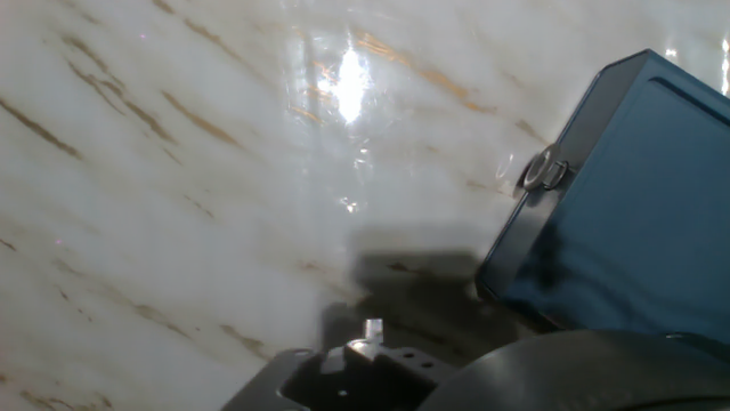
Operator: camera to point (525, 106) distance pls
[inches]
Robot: 16.7 in or so.
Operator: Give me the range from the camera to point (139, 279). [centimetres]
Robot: It's roughly 42.6 cm from the lens.
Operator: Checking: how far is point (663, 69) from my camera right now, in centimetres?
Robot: About 34.3 cm.
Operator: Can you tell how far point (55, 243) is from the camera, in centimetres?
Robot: About 42.1 cm from the camera.
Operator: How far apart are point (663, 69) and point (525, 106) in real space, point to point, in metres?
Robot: Somewhere around 0.105 m.
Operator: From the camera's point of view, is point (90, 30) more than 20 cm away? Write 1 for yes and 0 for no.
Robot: 1
